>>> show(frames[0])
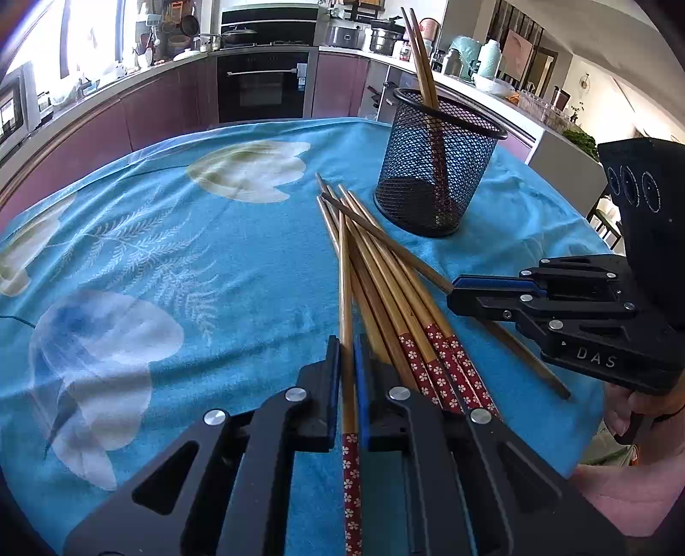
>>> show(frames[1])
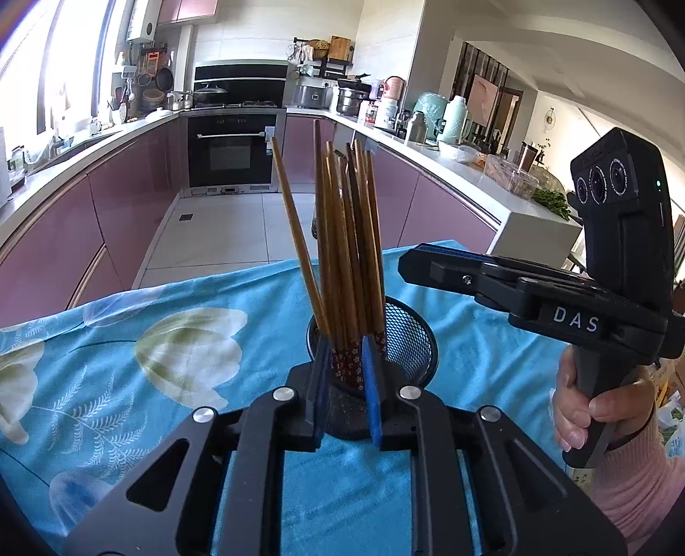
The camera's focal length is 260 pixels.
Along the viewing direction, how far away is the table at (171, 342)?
Approximately 23.1cm.
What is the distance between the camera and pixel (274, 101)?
Approximately 201.5cm.
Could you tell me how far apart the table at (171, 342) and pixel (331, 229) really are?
Approximately 21.2cm.
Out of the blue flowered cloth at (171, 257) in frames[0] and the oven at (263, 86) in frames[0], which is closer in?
The blue flowered cloth.
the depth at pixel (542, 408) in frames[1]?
Approximately 23.2cm.
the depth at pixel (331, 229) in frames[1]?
Approximately 17.3cm.
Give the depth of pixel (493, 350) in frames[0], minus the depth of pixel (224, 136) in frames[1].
-165.5cm.
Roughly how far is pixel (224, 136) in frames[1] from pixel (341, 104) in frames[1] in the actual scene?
Approximately 99.2cm.
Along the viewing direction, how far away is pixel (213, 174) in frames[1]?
Approximately 200.2cm.
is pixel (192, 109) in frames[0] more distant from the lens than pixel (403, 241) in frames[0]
Yes.
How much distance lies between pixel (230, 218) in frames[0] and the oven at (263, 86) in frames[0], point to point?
Approximately 227.6cm.
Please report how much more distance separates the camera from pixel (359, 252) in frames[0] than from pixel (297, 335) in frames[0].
Approximately 3.9cm.
